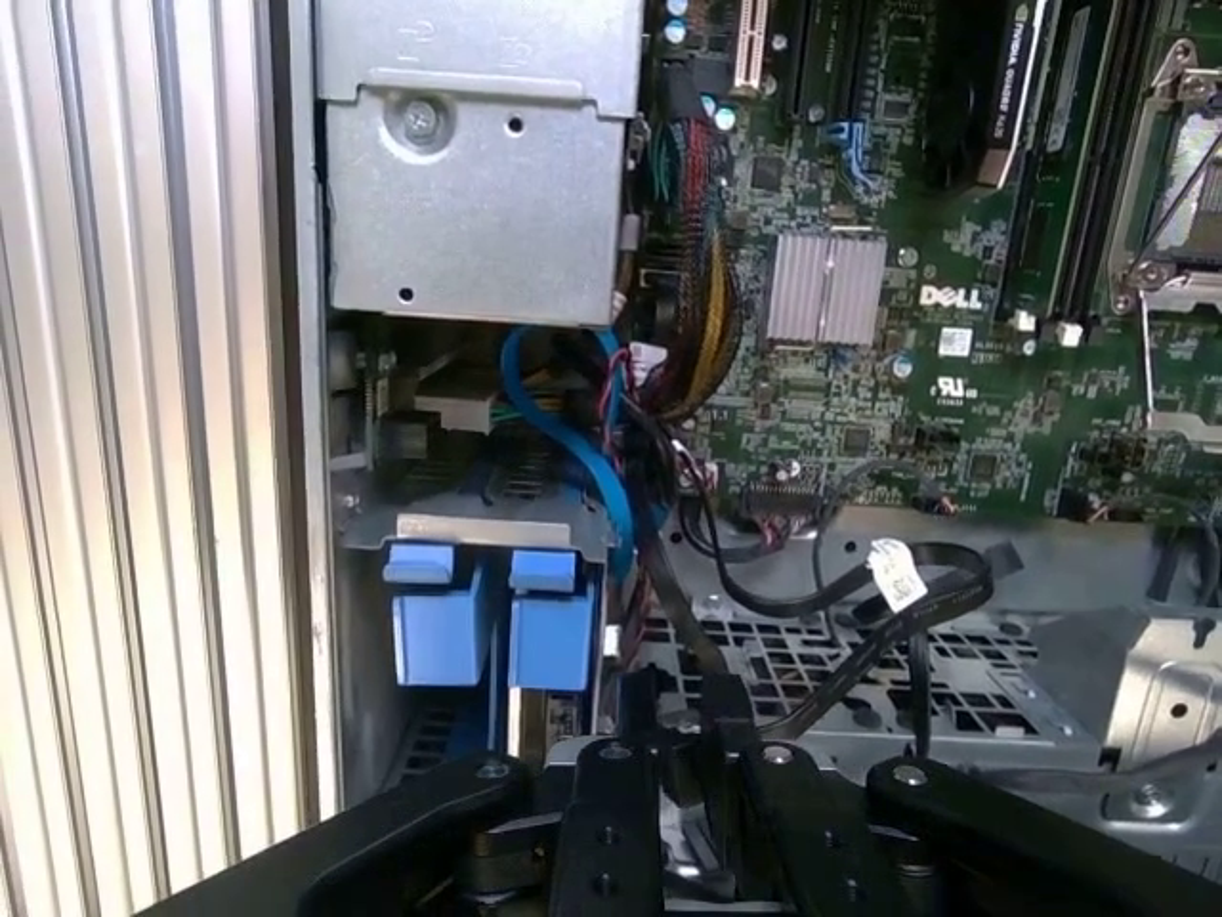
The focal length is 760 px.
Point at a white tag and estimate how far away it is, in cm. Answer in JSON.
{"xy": [892, 568], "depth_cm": 22.6}
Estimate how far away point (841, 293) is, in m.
0.299
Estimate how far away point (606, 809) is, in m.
0.096
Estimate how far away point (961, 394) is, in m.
0.319
